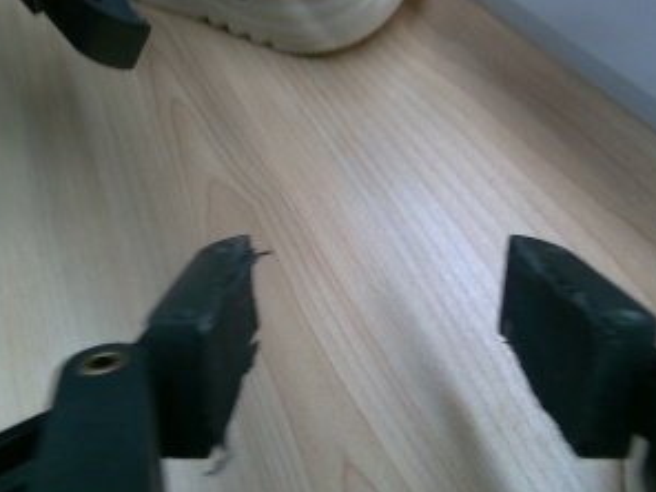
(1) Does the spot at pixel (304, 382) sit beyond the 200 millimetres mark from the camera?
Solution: No
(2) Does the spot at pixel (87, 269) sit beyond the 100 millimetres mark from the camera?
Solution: Yes
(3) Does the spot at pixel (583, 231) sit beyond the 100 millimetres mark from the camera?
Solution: Yes
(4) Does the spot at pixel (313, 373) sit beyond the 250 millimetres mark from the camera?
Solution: No
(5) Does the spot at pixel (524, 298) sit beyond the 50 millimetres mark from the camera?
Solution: Yes
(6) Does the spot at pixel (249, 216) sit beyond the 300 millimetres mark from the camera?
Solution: No
